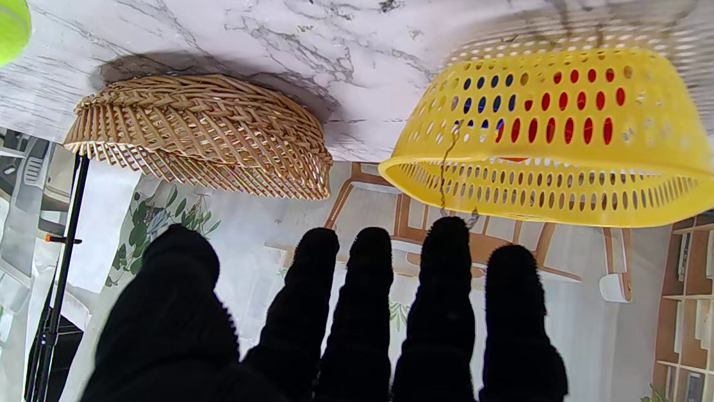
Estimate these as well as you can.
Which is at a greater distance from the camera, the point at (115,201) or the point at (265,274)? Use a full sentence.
For the point at (115,201) versus the point at (265,274), the deeper object is the point at (115,201).
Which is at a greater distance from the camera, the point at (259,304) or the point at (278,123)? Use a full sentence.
For the point at (259,304) versus the point at (278,123), the deeper object is the point at (259,304).
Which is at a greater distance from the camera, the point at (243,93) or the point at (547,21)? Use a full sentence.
For the point at (243,93) versus the point at (547,21), the deeper object is the point at (243,93).
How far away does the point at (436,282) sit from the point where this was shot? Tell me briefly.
The depth of the point at (436,282) is 116 mm.
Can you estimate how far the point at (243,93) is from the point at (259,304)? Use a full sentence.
Measured point to point, the point at (259,304) and the point at (243,93) are 606 mm apart.
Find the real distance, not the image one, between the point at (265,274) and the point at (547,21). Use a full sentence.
The segment joining the point at (265,274) and the point at (547,21) has a length of 740 mm.
